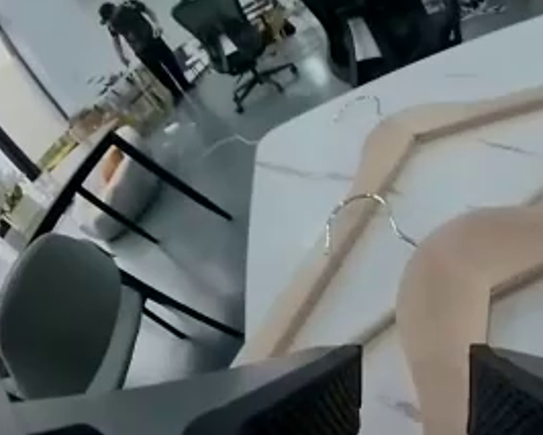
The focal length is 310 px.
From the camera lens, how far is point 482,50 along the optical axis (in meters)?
0.248

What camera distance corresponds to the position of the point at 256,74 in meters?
2.677

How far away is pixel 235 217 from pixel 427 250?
163.2 centimetres

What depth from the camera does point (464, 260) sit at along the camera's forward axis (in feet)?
0.401

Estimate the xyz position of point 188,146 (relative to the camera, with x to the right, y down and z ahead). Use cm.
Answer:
(-75.2, -61.6, 291.5)

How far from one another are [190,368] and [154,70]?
12.618 feet

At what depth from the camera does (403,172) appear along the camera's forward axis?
20.8 centimetres

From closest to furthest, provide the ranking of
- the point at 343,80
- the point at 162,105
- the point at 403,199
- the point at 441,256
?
1. the point at 441,256
2. the point at 403,199
3. the point at 343,80
4. the point at 162,105

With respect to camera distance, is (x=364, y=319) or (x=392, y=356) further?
(x=364, y=319)

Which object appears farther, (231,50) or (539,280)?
(231,50)

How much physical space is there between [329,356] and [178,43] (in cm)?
528.2

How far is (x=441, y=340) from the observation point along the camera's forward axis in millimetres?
112

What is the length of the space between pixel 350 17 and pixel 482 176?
1.040 metres

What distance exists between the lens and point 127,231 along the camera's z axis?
2465 millimetres

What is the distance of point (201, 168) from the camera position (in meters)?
2.447

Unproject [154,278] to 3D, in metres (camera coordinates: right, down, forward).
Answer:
(-0.669, 0.337, 1.864)

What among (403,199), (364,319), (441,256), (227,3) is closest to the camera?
(441,256)

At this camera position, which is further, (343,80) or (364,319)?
(343,80)

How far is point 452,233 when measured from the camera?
0.433 feet

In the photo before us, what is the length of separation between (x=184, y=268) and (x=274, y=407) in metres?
1.755

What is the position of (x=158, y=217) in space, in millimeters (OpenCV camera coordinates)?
(-791, 4, 2318)

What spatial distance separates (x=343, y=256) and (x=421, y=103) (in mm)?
165

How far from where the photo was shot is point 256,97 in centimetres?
284.0
